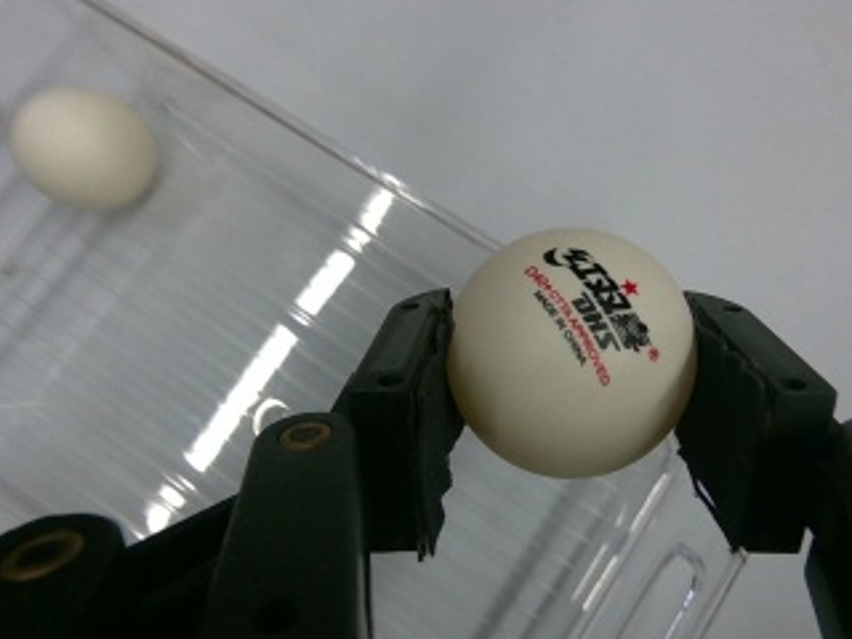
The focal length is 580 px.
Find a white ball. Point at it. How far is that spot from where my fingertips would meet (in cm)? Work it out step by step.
Where the fingertips would meet: at (563, 353), depth ≈ 11.2 cm
White ball: at (81, 139), depth ≈ 18.4 cm
Forward = object depth − fingertip depth = 18.4 − 11.2 = 7.2 cm
Right of the fingertips ≈ -14.8 cm
Down from the fingertips ≈ -6.4 cm
Distance = √(forward² + right² + down²) = √(7.2² + (-14.8)² + (-6.4)²) = 17.7 cm
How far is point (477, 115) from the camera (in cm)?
22.3
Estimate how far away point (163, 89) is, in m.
0.221
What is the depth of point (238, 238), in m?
0.215
